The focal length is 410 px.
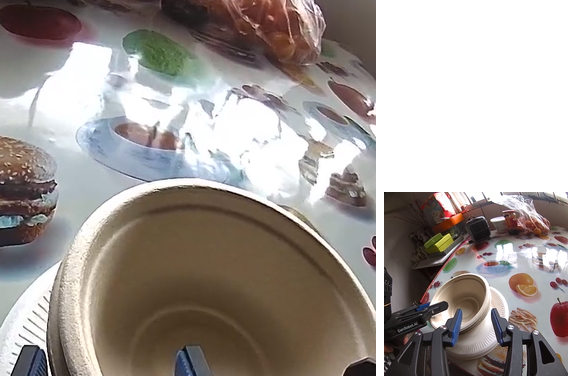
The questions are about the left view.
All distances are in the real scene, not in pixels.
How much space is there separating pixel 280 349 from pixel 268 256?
0.137ft

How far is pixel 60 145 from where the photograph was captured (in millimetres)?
251

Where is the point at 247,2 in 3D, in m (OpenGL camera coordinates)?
(0.088, 0.249, -0.505)

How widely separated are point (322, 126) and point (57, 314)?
0.408 metres

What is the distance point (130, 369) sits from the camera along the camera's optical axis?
0.467 feet

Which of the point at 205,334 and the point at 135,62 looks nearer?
the point at 205,334

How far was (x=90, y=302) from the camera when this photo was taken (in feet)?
0.392

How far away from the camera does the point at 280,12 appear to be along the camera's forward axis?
1.648ft

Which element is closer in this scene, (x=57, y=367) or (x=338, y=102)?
(x=57, y=367)

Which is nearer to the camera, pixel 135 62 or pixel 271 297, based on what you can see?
pixel 271 297

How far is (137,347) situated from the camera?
150 millimetres

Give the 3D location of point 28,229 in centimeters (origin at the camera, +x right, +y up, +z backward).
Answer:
(-8.3, -2.1, -20.1)

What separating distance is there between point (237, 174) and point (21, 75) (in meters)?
0.180

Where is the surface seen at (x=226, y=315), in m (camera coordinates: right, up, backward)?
(0.019, -0.057, -0.179)

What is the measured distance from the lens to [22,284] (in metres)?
0.179

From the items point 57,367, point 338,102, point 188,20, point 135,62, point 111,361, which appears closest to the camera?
point 57,367

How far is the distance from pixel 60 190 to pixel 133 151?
2.61 inches

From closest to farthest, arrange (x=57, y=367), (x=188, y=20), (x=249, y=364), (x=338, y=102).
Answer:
(x=57, y=367), (x=249, y=364), (x=188, y=20), (x=338, y=102)

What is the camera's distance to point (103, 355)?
13.4cm

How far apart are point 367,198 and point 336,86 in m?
0.265

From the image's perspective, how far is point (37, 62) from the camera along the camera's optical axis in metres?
0.305

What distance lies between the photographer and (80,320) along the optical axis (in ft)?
0.337

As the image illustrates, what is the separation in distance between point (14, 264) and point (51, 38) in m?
0.235
